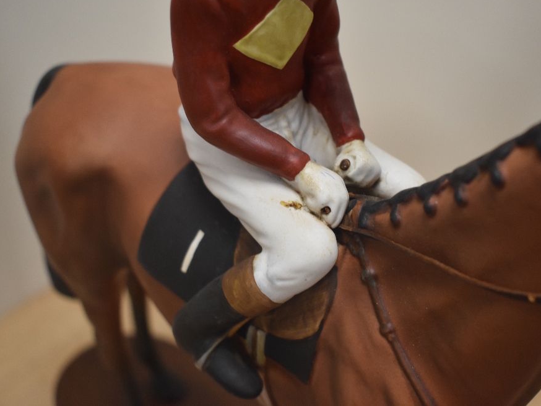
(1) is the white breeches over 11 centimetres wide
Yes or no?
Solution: No
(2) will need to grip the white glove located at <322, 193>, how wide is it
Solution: 1.0 centimetres
